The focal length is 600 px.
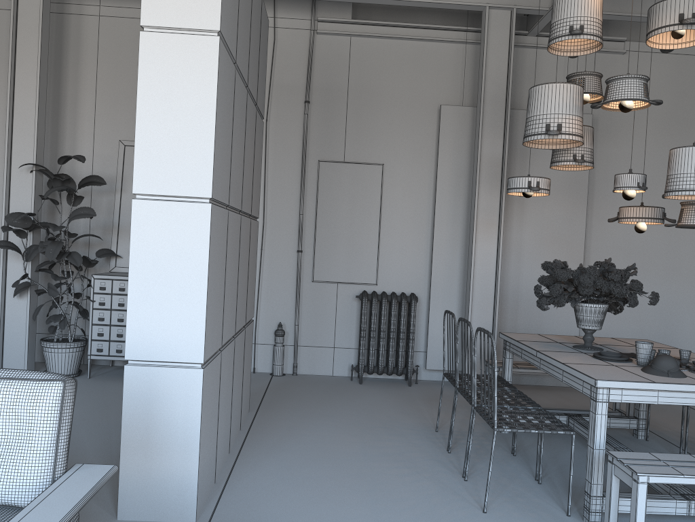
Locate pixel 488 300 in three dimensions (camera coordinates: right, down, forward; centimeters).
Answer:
(142, 40, 605)

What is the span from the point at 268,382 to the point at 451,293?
7.04 ft

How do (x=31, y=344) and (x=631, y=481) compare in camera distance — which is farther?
(x=31, y=344)

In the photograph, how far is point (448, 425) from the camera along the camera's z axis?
4967 mm

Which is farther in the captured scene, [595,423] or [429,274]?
[429,274]

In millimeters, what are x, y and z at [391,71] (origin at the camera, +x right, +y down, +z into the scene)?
(487, -2071, 6595)

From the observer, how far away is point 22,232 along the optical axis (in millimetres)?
5468

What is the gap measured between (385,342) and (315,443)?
2456 mm

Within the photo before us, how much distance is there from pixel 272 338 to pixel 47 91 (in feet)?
11.8

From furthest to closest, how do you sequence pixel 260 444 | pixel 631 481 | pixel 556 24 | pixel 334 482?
pixel 260 444, pixel 556 24, pixel 334 482, pixel 631 481

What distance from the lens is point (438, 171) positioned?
21.2 feet

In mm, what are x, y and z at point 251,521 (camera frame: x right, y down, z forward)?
(-487, 1319, 3051)

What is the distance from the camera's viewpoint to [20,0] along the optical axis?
5.82m

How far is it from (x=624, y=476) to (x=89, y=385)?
15.4ft

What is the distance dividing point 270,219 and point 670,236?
4468 mm

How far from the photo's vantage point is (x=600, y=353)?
3872 millimetres

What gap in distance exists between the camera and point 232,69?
336cm

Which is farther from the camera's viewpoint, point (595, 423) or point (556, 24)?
point (556, 24)

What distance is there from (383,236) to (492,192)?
1.28 meters

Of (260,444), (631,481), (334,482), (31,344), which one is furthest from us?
(31,344)

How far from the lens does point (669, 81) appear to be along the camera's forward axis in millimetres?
6700

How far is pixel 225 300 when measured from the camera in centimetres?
354

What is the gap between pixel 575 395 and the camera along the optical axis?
6.33m
